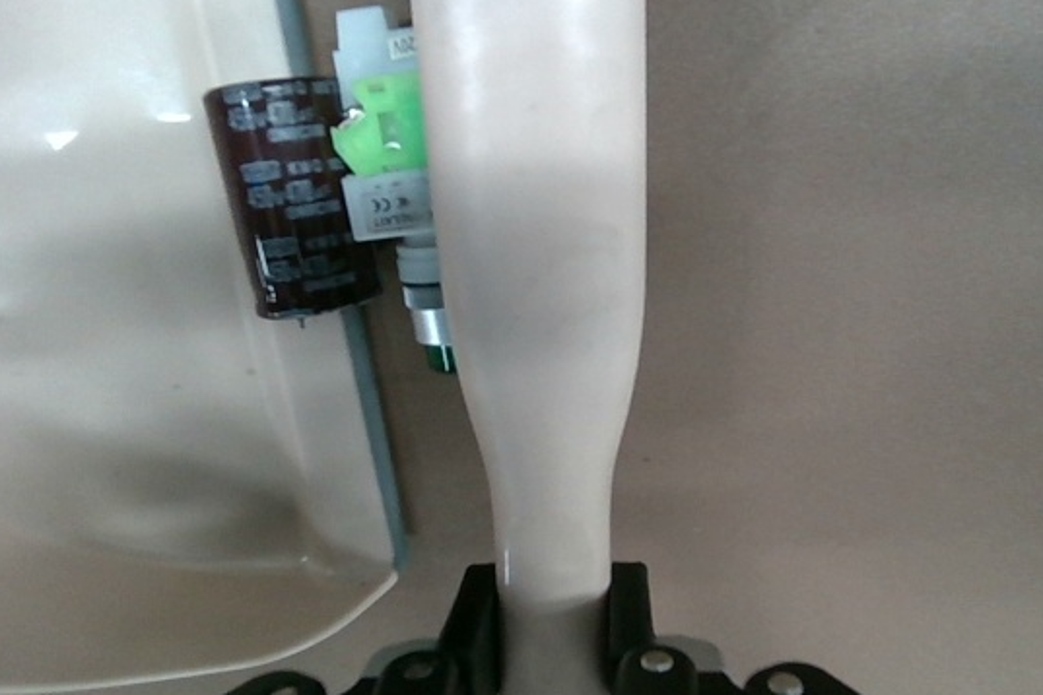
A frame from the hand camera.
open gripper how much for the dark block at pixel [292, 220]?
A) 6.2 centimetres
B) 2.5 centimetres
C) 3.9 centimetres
B
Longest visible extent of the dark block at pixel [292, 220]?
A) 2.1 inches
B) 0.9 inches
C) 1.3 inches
A
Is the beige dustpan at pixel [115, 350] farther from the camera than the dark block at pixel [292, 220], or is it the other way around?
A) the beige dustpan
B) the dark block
A
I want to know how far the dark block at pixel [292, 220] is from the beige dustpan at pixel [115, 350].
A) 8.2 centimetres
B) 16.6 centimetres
A
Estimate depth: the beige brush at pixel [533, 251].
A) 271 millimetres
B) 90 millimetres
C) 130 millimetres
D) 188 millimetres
C
